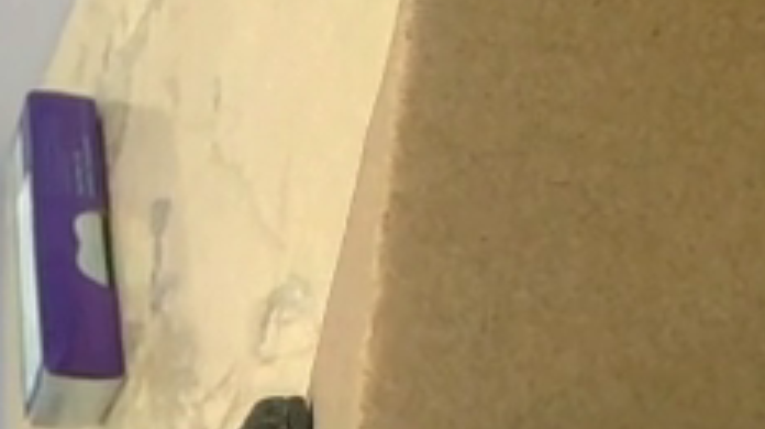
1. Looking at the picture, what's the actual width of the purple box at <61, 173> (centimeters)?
4.8 centimetres
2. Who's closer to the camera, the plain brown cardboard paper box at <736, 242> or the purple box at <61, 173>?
the plain brown cardboard paper box
